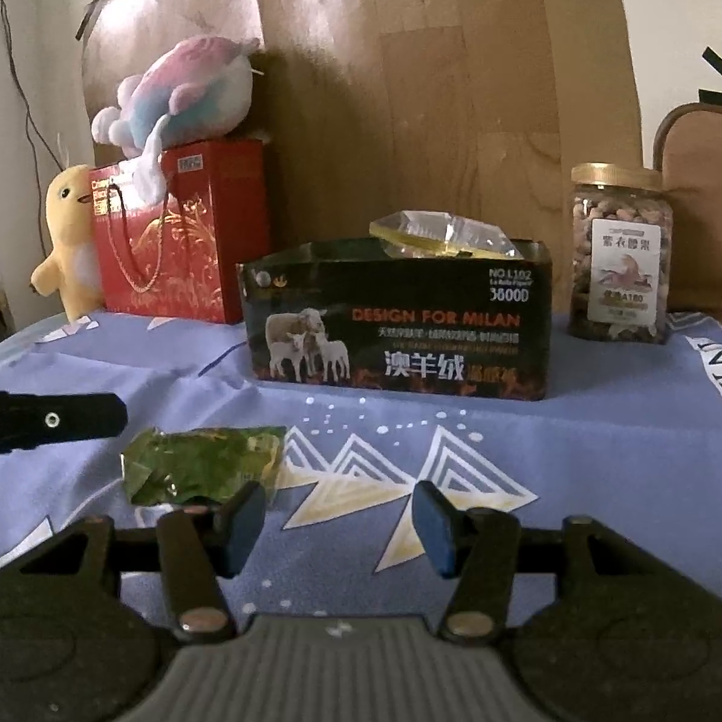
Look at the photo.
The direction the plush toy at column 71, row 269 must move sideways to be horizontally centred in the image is right.
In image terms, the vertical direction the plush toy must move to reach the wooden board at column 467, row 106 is up.
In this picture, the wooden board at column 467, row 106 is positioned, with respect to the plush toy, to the right.
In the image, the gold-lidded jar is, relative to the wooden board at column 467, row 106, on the right.
